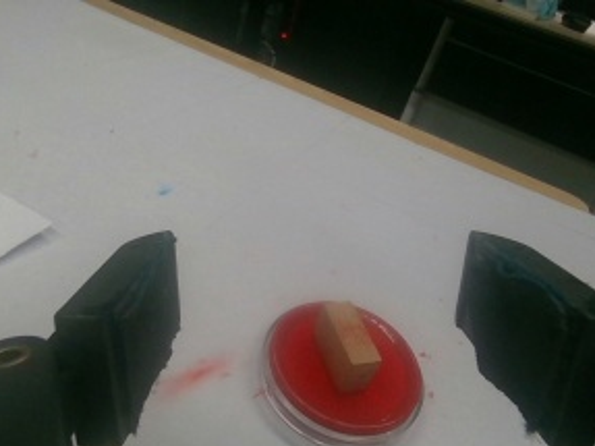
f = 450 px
How much distance separates the camera from the wooden block? A rough figure will do. -> roughly 195 millimeters
Tell me how far it is between the wooden block at x=349, y=345 and the red dish at x=299, y=388. A rough figure will do. -> roughly 29 millimeters
Width of the wooden block please. A rough figure will do. -> roughly 25 millimeters
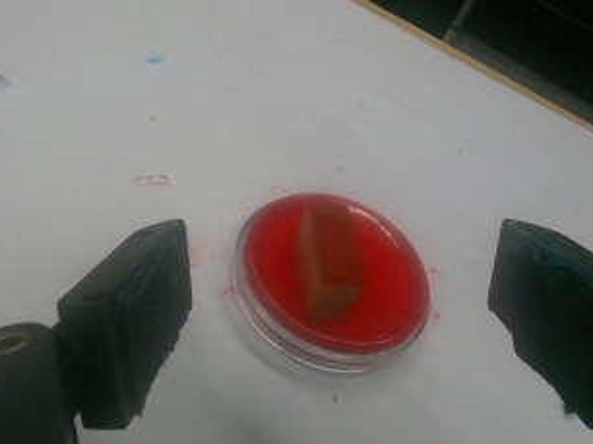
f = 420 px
How much distance separates the camera from the small brown block stamp? A rough figure will do. -> roughly 137 millimeters
